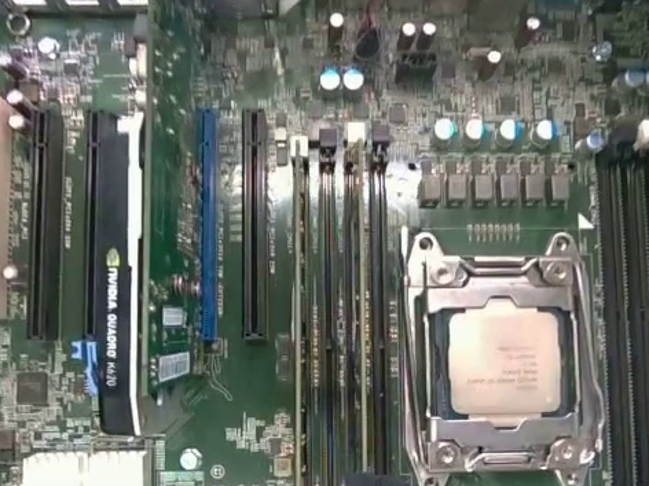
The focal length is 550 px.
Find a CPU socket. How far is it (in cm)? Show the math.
Location: (502, 393)
Endpoints: (502, 257), (502, 470)
Span in pixels = 470 - 257 = 213 px
Actual span ≈ 8.3 cm
Distance = focal length · actual span / span in pixels = 550 · 8.3 / 213 = 21.4 cm
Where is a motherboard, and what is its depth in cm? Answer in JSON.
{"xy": [237, 265], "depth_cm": 21.6}
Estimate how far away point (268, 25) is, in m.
0.225
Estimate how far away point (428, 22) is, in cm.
22.6
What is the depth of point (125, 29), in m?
0.222
